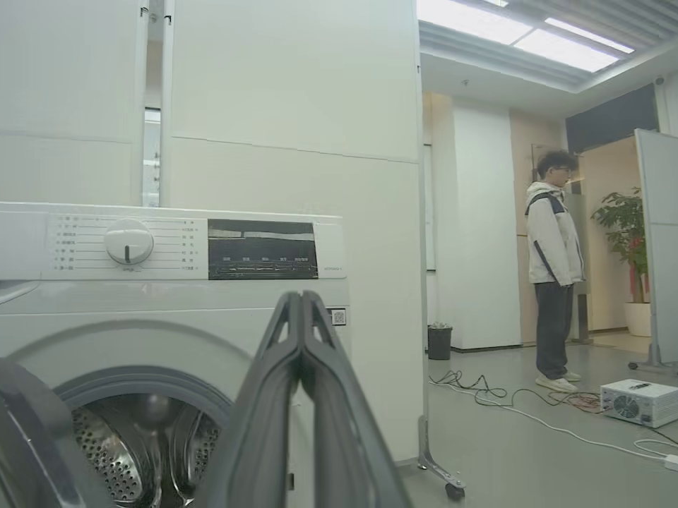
- Which has more distance from the camera: the white box at (643, 401) or the big white front-loading washing machine at (22, 295)?
- The white box
- Depth reading at pixel (256, 71)?
- About 0.99 meters
- Please compare the pale jacket at (551, 268) and pixel (674, 317) and say which is nearer to the camera.
- The pale jacket at (551, 268)
- How much greater is the camera distance to pixel (435, 380) than to pixel (97, 54)?
- About 1.75 meters
